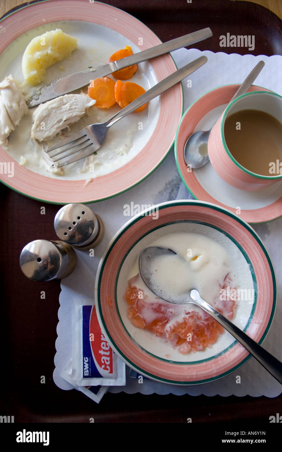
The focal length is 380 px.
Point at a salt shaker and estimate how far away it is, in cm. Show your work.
Location: (47, 259)
Endpoints: (19, 261), (76, 259)
Apparent span = √((76 − 19)² + (261 − 259)²) = 57 px
Real span ≈ 5.2 cm
Depth = focal length × real span / apparent span = 380 × 5.2 / 57 = 34.7 cm
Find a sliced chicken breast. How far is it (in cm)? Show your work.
Location: (59, 114)
Endpoints: (31, 131), (88, 97)
Apparent span = √((88 − 31)² + (131 − 97)²) = 66 px
Real span ≈ 7.3 cm
Depth = focal length × real span / apparent span = 380 × 7.3 / 66 = 42.0 cm
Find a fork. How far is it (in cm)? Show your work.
Location: (101, 129)
Endpoints: (54, 162), (205, 57)
Apparent span = √((205 − 54)² + (162 − 57)²) = 184 px
Real span ≈ 20.2 cm
Depth = focal length × real span / apparent span = 380 × 20.2 / 184 = 41.7 cm
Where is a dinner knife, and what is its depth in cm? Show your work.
Location: (111, 68)
Endpoints: (25, 99), (210, 30)
Apparent span = √((210 − 25)² + (99 − 30)²) = 197 px
Real span ≈ 22.2 cm
Depth = focal length × real span / apparent span = 380 × 22.2 / 197 = 42.8 cm
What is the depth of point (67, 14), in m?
0.428
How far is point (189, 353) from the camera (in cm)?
37.2
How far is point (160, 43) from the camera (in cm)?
42.2
